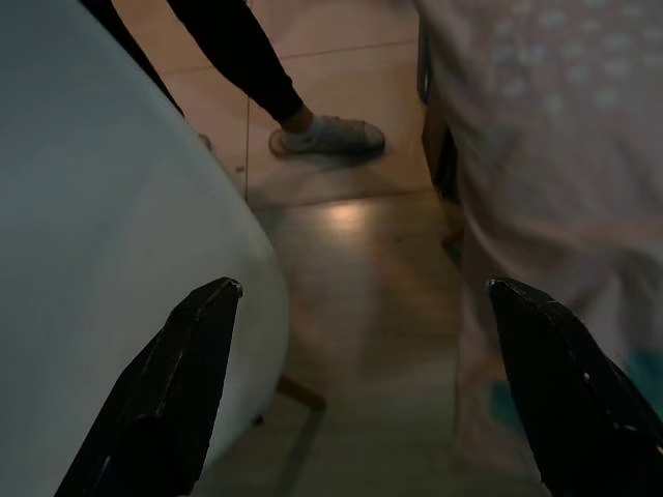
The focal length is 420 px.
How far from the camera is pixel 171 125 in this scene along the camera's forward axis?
51.7 centimetres

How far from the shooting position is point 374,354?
0.831 meters

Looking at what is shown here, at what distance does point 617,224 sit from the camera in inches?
10.74

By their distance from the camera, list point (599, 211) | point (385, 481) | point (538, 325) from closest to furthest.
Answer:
1. point (538, 325)
2. point (599, 211)
3. point (385, 481)

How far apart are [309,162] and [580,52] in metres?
0.793

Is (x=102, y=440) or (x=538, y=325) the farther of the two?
(x=538, y=325)

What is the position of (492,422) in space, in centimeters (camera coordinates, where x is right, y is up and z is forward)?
(12.3, -14.0, 33.9)

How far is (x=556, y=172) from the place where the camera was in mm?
302

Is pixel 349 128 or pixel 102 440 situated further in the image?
pixel 349 128

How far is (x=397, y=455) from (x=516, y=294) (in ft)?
2.541

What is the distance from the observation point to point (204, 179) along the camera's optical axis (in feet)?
1.624

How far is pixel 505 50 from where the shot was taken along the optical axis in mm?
343

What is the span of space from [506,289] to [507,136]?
0.260 m

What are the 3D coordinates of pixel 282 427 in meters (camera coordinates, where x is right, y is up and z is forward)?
(-0.104, -0.337, 0.797)

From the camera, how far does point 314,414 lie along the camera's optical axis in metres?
0.804

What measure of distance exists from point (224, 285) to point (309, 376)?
761 millimetres

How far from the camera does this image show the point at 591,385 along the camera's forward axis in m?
0.070
